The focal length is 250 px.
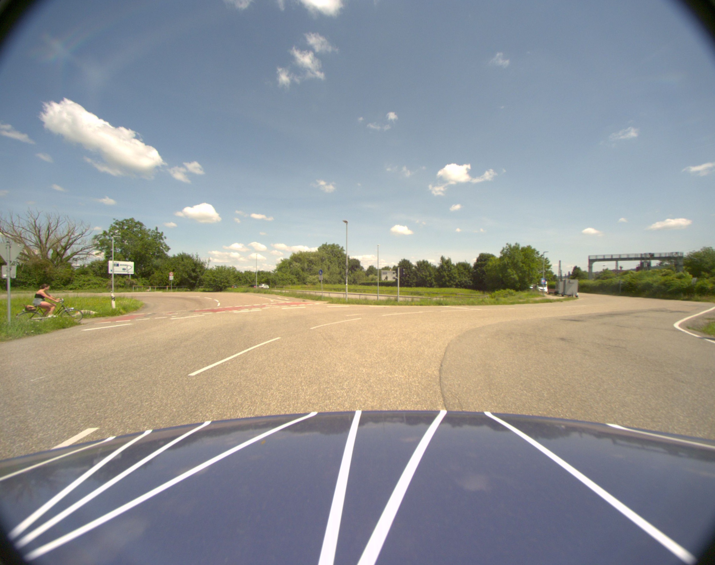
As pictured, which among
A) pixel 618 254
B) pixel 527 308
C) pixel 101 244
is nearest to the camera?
pixel 527 308

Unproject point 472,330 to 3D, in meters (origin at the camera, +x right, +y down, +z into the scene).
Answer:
(3.82, 1.52, 8.46)

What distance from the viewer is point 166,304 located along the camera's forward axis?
21532mm

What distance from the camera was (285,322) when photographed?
10.8 m

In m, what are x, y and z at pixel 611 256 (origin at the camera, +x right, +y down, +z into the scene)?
(63.59, -7.14, 63.26)

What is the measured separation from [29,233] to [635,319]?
83766mm

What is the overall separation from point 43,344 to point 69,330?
2.65 m

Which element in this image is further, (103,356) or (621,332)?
(621,332)

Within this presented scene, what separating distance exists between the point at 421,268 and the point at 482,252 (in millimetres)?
17952

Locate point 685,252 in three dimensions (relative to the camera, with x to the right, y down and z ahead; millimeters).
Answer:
(83040, -8299, 63764)

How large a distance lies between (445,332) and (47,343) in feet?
41.2

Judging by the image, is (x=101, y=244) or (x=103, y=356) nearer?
(x=103, y=356)

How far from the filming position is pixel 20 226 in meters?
46.6

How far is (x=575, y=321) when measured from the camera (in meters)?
11.2

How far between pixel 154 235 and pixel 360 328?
66928 mm

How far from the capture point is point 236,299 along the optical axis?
25.5 meters

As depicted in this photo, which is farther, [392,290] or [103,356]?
[392,290]

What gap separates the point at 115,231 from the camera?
50.8 m

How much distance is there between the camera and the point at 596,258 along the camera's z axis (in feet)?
212

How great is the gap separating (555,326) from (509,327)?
181 centimetres

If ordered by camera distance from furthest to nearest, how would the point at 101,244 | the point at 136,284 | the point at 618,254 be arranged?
the point at 618,254 > the point at 101,244 > the point at 136,284

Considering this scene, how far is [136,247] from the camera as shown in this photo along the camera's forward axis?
5093 cm

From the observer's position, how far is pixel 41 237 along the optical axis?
4610 centimetres
